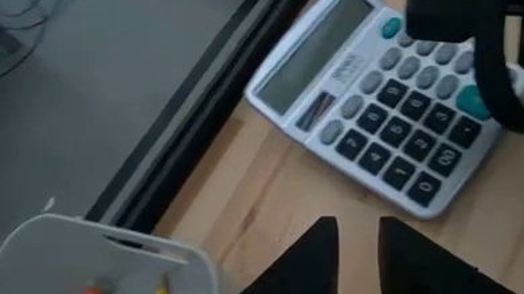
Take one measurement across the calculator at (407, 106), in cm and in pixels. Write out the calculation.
Physical span ~ 15.1 cm
Edge pixels: (290, 30), (484, 156)
Span in pixels = sqrt((484 - 290)**2 + (156 - 30)**2) = 231 px
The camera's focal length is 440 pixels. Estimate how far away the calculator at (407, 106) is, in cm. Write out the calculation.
Depth = focal length * physical span / span in pixels = 440 * 15.1 / 231 = 28.8 cm
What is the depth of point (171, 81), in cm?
176.1
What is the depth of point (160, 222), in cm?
31.1
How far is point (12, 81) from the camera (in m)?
2.120
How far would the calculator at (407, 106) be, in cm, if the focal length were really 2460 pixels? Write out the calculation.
Depth = focal length * physical span / span in pixels = 2460 * 15.1 / 231 = 160.8 cm
